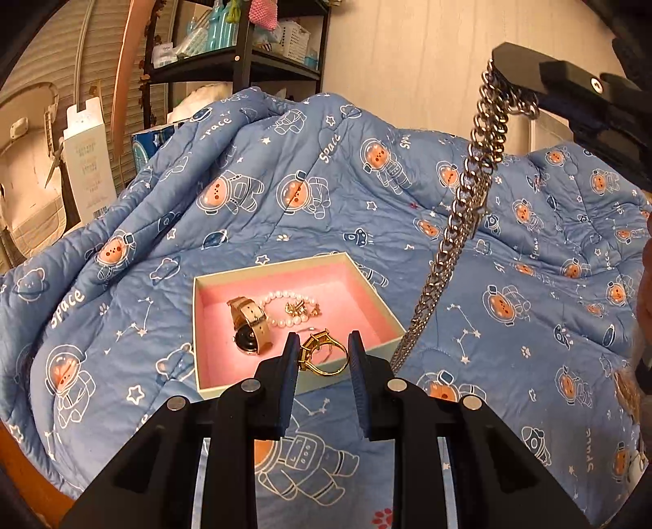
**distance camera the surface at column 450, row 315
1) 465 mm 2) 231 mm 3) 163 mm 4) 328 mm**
4) 328 mm

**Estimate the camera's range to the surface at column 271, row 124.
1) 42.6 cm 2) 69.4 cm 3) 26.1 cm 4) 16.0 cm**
1) 42.6 cm

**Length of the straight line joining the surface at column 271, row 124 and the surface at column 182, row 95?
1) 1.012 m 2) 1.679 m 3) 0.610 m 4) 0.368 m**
2) 1.679 m

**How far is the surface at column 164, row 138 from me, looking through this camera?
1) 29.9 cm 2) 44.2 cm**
2) 44.2 cm

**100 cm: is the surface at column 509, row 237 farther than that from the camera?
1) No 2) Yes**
1) No

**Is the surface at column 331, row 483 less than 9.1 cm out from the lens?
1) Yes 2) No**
2) No

